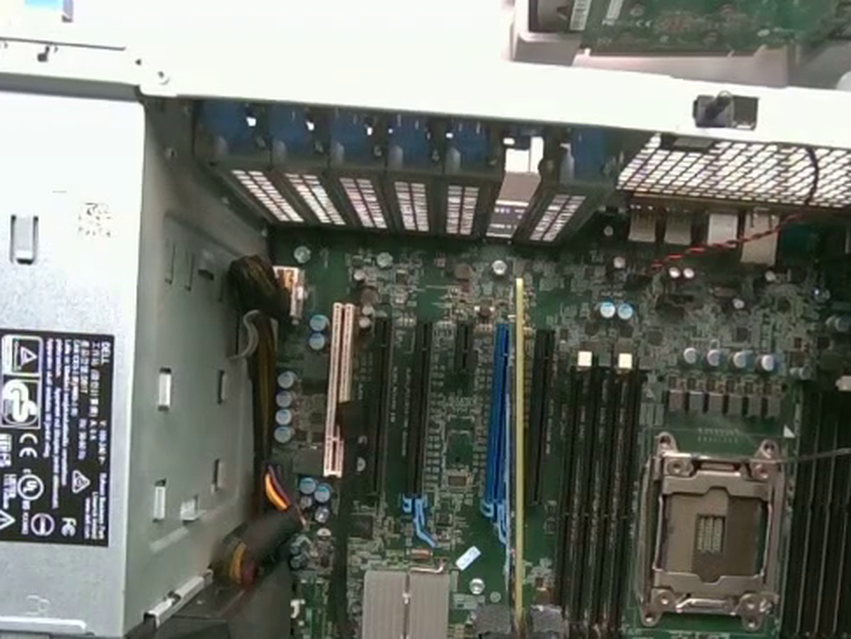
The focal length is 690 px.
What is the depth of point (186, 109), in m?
0.231
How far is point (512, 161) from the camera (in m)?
0.246
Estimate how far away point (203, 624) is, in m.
0.239
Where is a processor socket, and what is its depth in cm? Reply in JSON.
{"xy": [708, 538], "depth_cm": 36.3}
